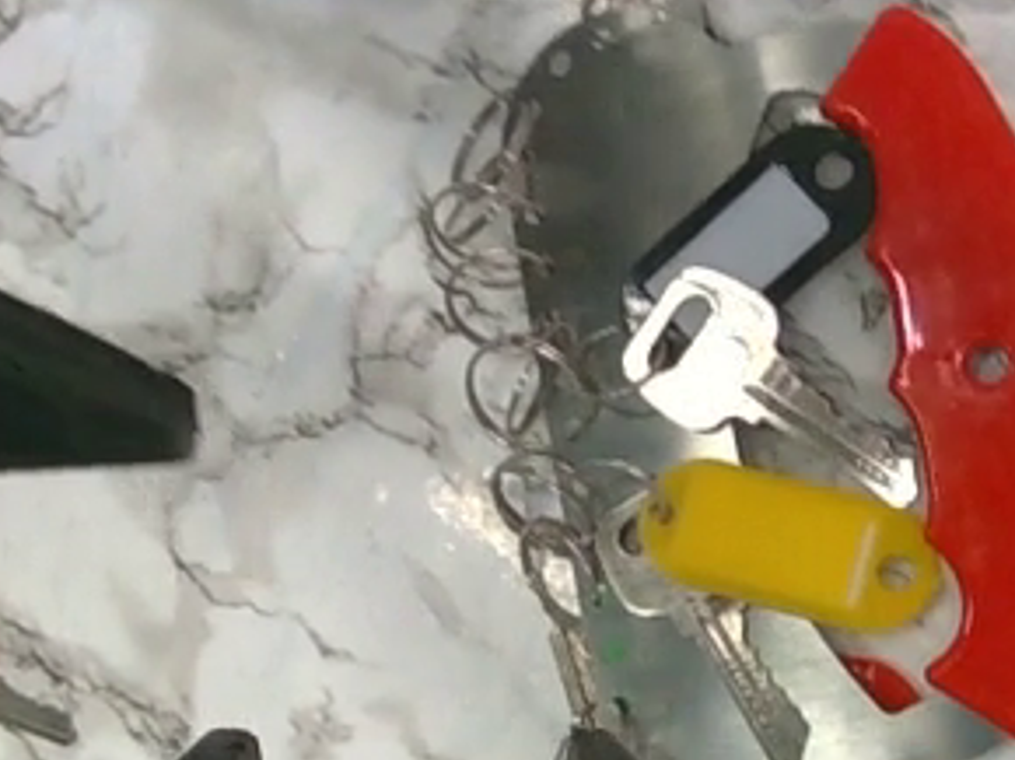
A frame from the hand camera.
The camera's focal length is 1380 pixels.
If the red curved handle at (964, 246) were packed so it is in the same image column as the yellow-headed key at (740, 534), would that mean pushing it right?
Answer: no
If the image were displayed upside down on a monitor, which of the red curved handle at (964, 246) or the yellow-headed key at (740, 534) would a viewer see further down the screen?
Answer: the red curved handle
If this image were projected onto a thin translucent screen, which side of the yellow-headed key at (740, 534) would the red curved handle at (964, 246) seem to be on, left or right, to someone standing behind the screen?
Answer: left
